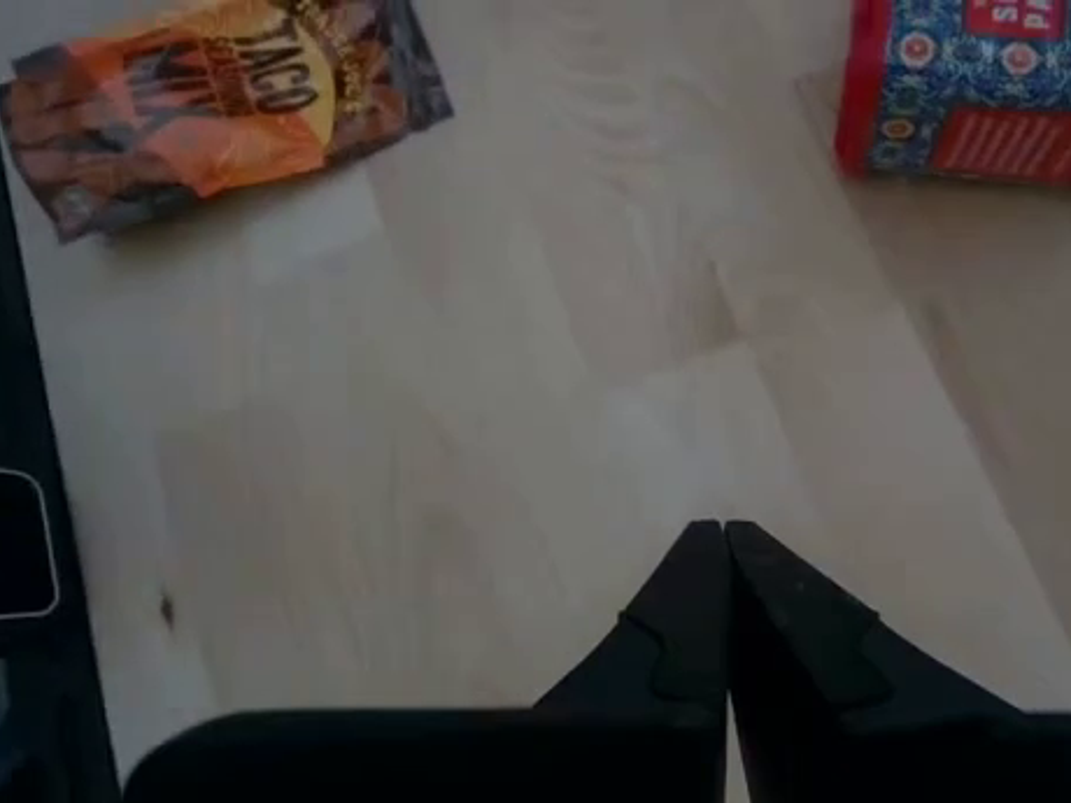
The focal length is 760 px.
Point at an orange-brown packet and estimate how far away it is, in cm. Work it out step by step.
Pixel: (254, 91)
Edge pixels: (15, 158), (421, 37)
Apparent span = sqrt((421 - 15)^2 + (158 - 37)^2) = 424 px
Real span: about 12.4 cm
Depth = focal length * real span / apparent span = 760 * 12.4 / 424 = 22.2 cm
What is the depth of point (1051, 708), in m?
0.182
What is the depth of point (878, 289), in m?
0.208
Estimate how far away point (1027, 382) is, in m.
0.198
